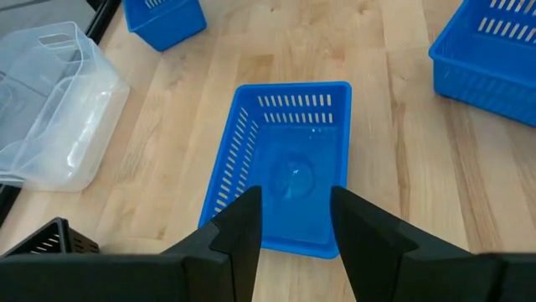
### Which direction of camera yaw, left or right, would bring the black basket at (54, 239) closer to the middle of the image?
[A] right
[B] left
B

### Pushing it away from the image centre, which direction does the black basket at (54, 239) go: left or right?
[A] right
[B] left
B

